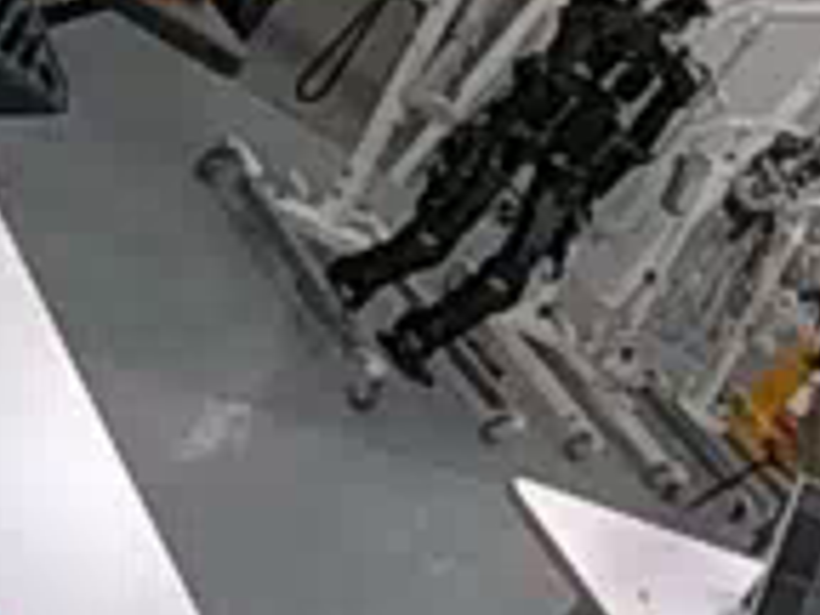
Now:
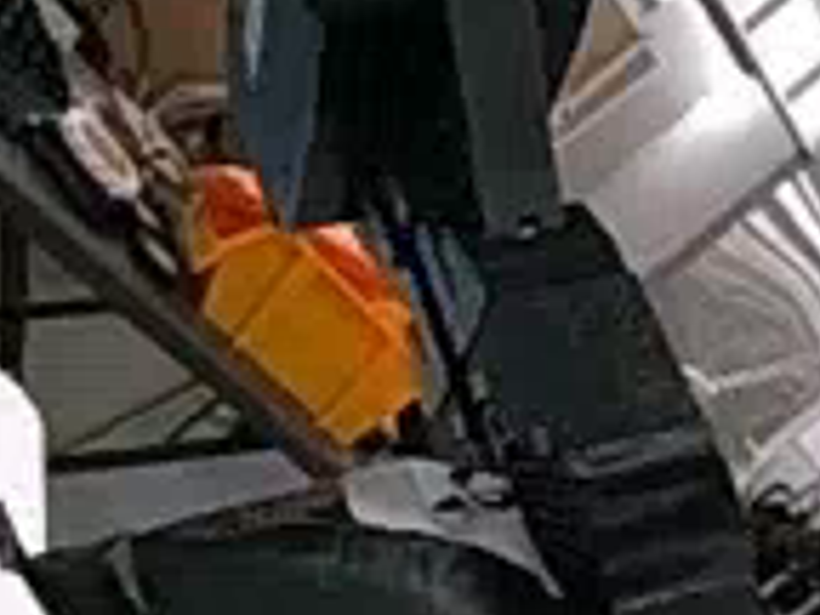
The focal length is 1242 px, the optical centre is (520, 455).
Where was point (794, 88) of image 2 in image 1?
out of view
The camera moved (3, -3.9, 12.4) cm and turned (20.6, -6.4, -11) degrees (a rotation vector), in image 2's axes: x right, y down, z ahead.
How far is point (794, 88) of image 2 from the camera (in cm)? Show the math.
Same point in image 1: out of view, so can't triangulate
Estimated depth ≈ 510.4 cm
